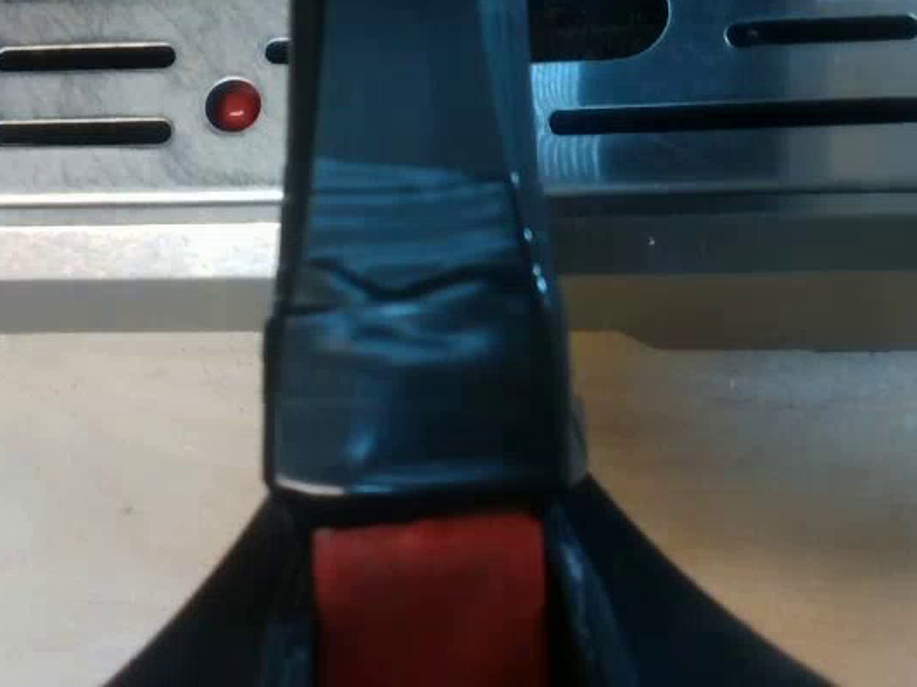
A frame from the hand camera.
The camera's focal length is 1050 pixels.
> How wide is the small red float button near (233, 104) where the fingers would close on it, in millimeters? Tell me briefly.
11 mm wide.
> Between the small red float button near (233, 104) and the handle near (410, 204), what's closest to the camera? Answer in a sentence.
The handle is closer to the camera.
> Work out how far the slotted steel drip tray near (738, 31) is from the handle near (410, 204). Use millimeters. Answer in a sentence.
It comes to 128 mm.
